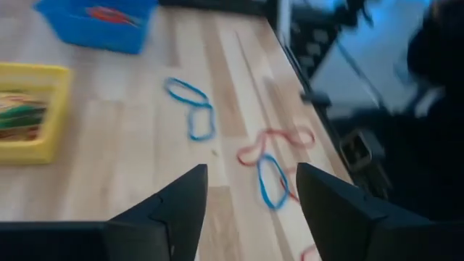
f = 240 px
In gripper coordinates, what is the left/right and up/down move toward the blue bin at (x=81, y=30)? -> 24.8 cm to the left, 8.2 cm up.
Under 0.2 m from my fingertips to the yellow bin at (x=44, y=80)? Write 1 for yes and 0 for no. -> 0
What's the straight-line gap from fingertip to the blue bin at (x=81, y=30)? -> 39.6 cm.
